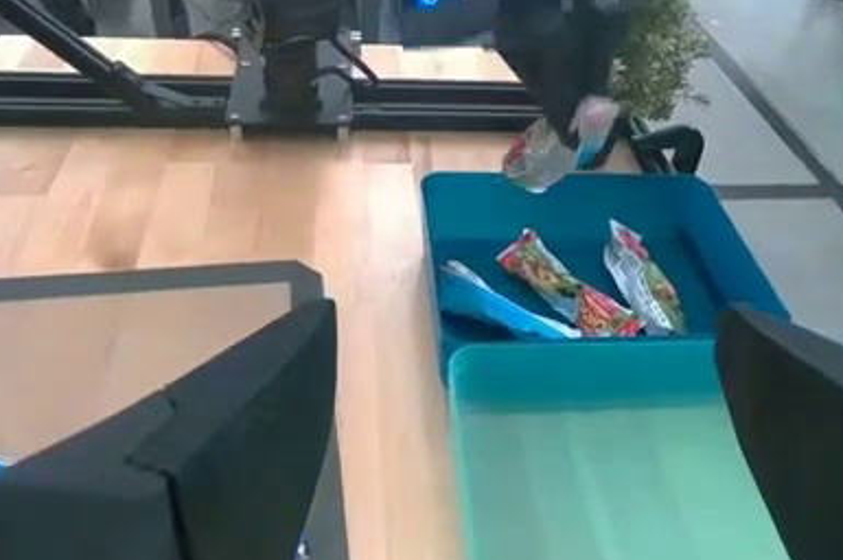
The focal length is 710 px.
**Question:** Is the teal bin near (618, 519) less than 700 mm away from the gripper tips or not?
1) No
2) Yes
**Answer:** 2)

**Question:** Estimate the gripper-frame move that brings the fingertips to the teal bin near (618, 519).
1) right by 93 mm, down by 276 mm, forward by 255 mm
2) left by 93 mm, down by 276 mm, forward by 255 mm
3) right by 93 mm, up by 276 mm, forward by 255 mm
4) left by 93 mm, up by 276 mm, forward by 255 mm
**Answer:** 1)

